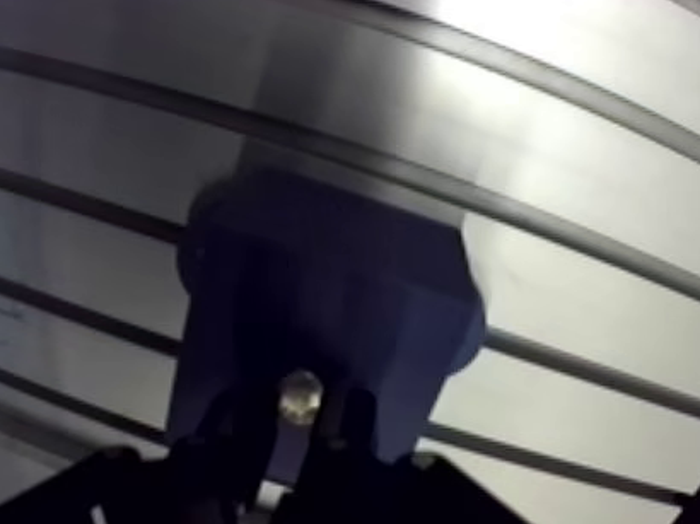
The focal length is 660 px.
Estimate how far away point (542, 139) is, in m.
0.220
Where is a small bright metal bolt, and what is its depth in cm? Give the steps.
Position in the image: (301, 388)
Edge pixels: (298, 426), (303, 371)
Apparent size = √((303 - 298)² + (426 - 371)²) = 55 px
Real size ≈ 1.5 cm
Depth = focal length · real size / apparent size = 660 · 1.5 / 55 = 18.0 cm
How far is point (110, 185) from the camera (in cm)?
22.8
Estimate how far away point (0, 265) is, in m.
0.243
